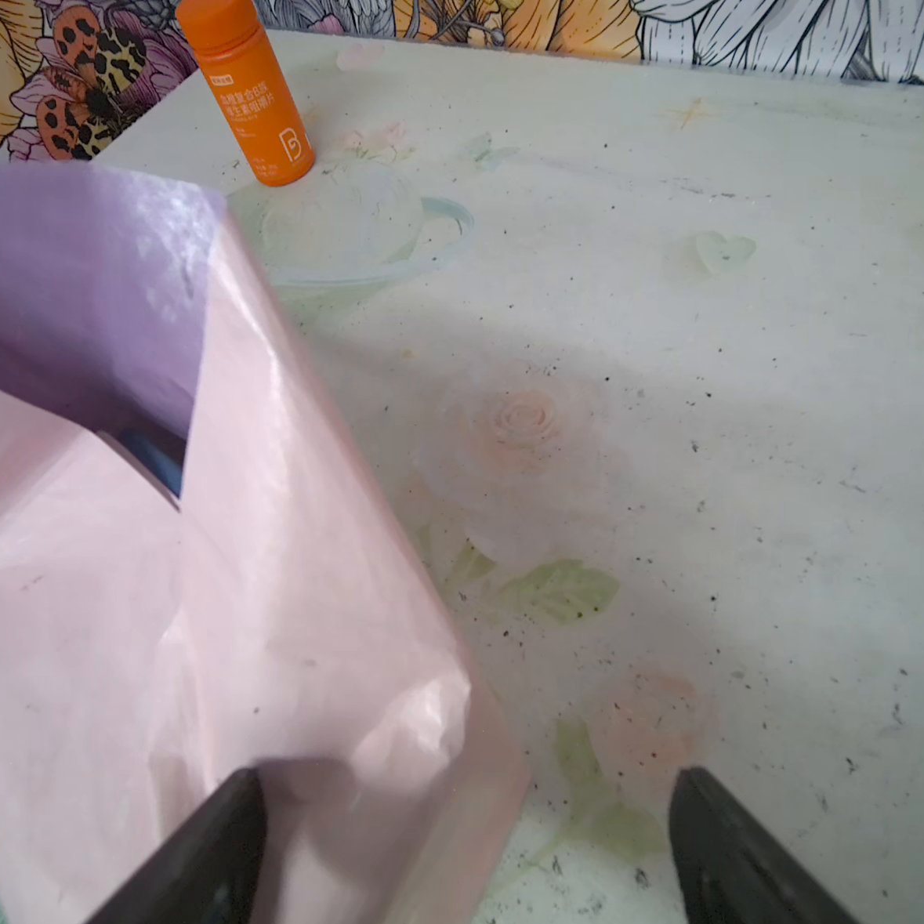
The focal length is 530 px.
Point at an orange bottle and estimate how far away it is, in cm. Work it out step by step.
Position in the image: (250, 67)
Opposite edges: (217, 100), (280, 71)
Size in pixels = √((280 - 217)² + (100 - 71)²) = 69 px
True size ≈ 5.0 cm
Distance from the camera = focal length × true size / size in pixels = 530 × 5.0 / 69 = 38.4 cm
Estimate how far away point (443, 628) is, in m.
0.089
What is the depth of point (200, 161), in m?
0.476
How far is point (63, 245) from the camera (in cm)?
10.7
